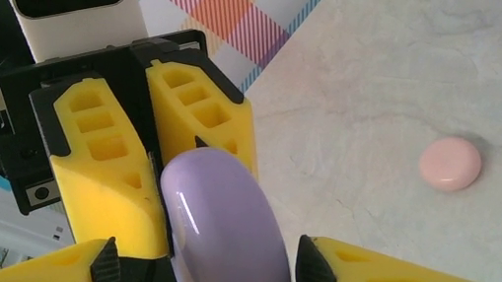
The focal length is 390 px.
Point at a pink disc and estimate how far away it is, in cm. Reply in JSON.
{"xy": [452, 160], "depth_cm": 33.3}
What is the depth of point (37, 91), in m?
0.132
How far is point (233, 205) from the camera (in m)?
0.085
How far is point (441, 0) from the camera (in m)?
0.458
